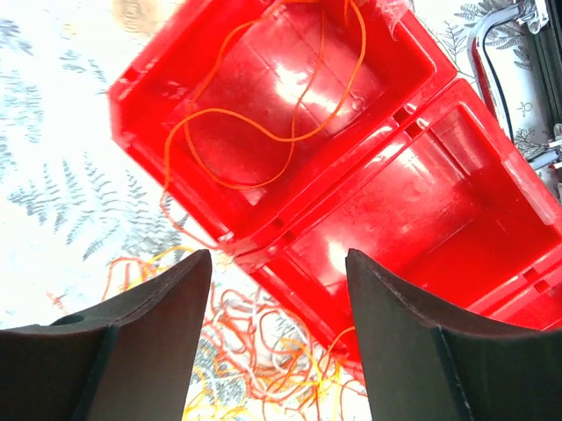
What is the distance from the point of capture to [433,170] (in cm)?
26.0

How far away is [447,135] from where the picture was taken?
0.23 metres

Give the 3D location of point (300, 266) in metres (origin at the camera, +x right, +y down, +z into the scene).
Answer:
(0.016, 0.043, 0.286)

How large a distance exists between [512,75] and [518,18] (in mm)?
45

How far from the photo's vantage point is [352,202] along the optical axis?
0.27m

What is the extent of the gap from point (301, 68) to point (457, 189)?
0.15 metres

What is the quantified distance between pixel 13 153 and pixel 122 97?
154mm

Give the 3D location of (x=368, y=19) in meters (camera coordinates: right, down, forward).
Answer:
(0.046, -0.103, 0.181)

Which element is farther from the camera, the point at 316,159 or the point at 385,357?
the point at 316,159

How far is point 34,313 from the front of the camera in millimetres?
316

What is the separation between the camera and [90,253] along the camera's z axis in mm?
297

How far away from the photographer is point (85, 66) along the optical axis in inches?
10.06

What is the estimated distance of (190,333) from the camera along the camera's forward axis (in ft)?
0.39

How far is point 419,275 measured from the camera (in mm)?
272

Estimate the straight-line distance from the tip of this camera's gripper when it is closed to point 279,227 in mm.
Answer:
52

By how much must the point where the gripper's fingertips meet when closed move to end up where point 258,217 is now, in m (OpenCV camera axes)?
(-0.014, -0.017, 0.086)

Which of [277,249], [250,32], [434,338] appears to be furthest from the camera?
[250,32]

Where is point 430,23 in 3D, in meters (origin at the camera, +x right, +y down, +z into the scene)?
(0.103, -0.132, 0.236)

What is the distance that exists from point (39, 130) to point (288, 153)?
0.20 metres

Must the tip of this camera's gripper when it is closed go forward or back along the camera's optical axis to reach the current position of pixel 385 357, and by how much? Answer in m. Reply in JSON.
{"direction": "back", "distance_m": 0.053}

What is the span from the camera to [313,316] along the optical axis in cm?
25.0

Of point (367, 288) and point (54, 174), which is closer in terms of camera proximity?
point (367, 288)

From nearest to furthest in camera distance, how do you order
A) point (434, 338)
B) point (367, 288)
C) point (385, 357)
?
point (434, 338) < point (385, 357) < point (367, 288)

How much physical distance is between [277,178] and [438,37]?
15.1cm

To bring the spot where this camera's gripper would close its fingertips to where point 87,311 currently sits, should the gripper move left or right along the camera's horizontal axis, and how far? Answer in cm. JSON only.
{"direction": "left", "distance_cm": 4.5}

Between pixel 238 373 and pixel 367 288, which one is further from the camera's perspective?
pixel 238 373

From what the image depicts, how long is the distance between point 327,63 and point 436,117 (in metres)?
0.10
